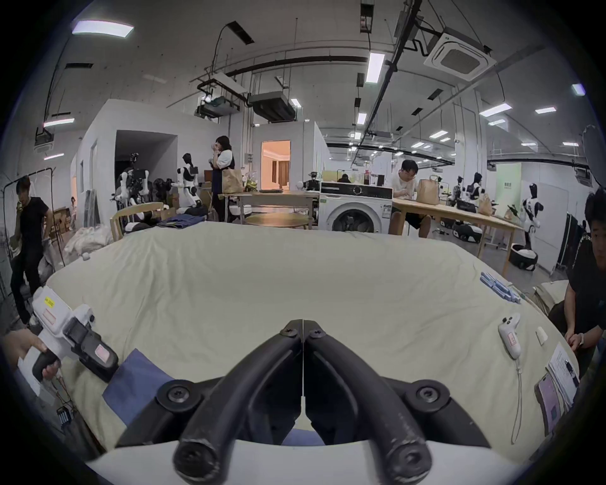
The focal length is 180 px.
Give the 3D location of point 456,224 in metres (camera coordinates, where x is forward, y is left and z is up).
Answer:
(3.096, -3.490, 0.402)

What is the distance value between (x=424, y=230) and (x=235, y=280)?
2265 millimetres

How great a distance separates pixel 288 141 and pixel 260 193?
520.3 centimetres

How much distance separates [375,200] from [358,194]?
142 millimetres

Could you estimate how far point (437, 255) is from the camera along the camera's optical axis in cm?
67.9

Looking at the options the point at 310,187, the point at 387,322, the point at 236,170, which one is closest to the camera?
the point at 387,322

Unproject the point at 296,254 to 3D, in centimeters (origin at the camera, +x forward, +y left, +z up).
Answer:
(66.5, 2.3, -4.3)

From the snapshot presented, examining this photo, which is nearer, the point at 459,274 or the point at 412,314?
the point at 412,314

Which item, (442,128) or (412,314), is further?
(442,128)

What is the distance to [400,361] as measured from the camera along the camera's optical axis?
0.744 ft

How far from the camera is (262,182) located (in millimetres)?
6398

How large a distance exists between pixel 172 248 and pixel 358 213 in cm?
128.0

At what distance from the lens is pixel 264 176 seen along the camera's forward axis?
6418 millimetres

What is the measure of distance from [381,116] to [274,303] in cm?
916.7

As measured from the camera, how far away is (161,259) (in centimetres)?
53.6

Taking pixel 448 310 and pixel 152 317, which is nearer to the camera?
pixel 152 317

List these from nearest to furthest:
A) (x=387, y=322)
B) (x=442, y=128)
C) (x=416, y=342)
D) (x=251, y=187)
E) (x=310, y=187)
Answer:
(x=416, y=342) → (x=387, y=322) → (x=251, y=187) → (x=310, y=187) → (x=442, y=128)

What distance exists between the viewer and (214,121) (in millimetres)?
4963

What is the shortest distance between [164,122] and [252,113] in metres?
3.370

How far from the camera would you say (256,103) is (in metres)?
4.142

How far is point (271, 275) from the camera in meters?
0.507

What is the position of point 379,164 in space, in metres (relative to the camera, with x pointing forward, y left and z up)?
(6.871, -3.327, 3.365)

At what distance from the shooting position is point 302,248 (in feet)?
2.394
